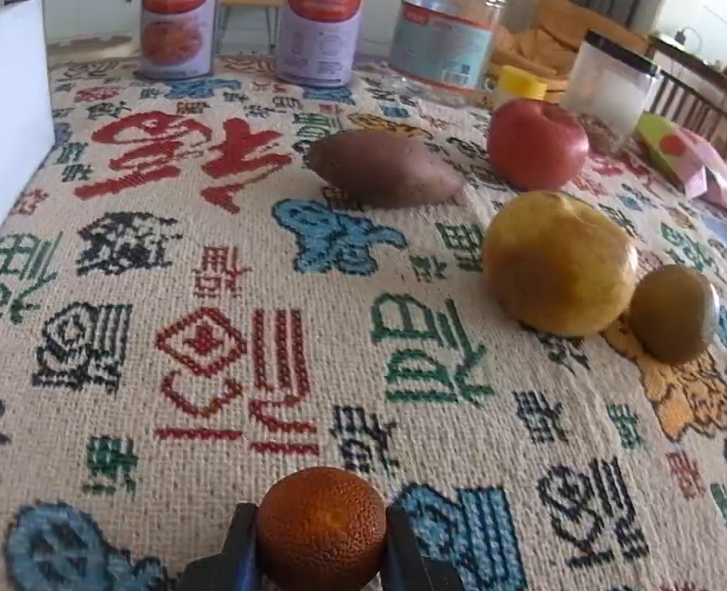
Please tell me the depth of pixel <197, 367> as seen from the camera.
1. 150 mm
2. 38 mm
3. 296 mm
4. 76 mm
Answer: 1
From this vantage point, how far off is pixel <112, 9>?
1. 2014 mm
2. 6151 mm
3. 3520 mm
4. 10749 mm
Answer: 1
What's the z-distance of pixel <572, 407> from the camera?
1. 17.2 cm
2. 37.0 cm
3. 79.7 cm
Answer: 1
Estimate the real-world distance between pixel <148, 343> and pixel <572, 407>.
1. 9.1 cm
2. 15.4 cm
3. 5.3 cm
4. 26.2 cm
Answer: 2
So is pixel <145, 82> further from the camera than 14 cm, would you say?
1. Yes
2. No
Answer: 1
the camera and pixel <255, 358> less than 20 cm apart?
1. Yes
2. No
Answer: 1
